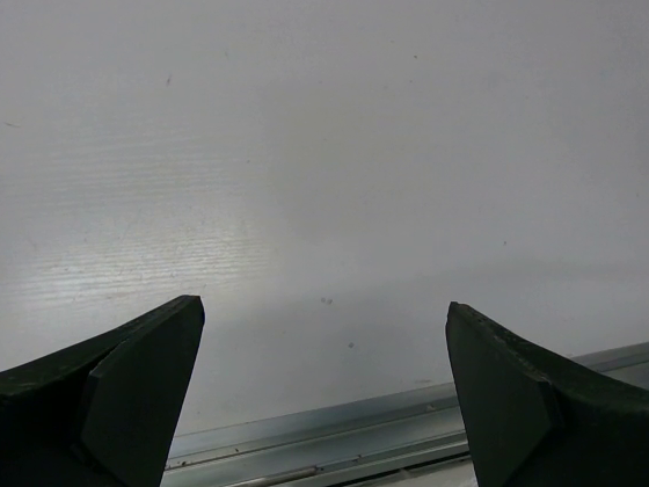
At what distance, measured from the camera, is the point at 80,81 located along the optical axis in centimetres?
35.0

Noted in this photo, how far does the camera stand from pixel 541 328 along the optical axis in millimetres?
387

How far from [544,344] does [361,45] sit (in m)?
0.301

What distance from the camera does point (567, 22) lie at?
0.422 meters

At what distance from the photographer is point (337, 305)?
0.362 meters

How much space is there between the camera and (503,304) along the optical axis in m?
0.384

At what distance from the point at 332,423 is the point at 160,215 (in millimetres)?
209

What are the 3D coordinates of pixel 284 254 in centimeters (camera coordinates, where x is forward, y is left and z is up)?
(35.9, 3.1, -0.9)

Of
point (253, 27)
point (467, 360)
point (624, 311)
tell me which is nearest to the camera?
point (467, 360)

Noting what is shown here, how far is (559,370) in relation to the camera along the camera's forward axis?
86mm

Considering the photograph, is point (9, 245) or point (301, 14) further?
point (301, 14)

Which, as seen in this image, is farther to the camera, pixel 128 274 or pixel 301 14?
pixel 301 14

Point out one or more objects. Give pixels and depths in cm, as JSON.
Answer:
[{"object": "metal rail", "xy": [432, 412], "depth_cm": 36.8}]

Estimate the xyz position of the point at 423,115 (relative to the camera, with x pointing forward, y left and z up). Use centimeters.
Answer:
(38.9, -8.5, 10.9)

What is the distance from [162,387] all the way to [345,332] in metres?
0.250

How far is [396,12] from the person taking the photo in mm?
396

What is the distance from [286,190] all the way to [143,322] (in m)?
0.256

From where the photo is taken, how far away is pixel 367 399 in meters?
0.360
